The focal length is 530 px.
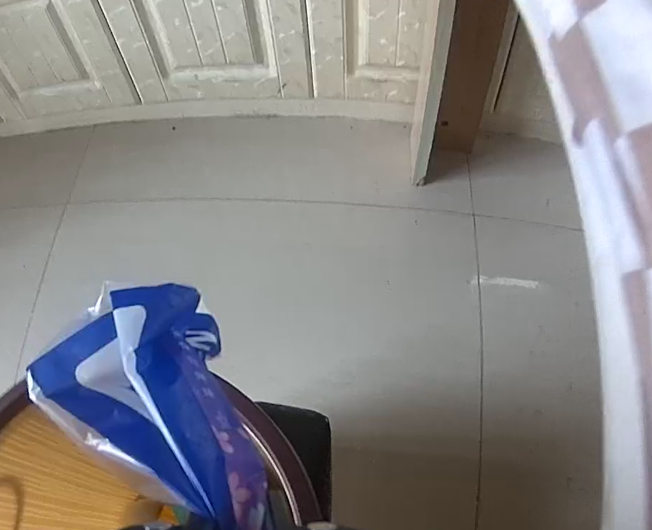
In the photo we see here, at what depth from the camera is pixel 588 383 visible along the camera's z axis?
790 millimetres

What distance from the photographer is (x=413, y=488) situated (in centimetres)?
71.6

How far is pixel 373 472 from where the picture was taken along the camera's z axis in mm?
728

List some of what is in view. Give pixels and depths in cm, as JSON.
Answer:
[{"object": "blue wrapper", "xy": [153, 393], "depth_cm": 10.4}]

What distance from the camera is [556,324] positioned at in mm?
839

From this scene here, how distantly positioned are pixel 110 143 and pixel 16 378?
0.52 m

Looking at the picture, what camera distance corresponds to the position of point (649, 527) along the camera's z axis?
7.2 cm

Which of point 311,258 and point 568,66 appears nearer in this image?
point 568,66

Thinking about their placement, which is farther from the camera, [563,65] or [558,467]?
[558,467]

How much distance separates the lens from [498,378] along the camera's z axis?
79.6 centimetres

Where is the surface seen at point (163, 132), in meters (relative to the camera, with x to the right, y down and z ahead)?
(-0.324, -0.285, 1.050)

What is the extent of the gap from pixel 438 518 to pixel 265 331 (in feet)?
1.29

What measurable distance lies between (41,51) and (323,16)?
0.53m

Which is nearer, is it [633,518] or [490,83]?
[633,518]

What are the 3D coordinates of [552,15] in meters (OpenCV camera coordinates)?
(0.063, -0.070, 0.125)

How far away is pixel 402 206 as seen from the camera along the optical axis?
3.110ft

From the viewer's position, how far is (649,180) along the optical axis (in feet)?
0.28

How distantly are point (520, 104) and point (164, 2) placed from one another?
65.7cm
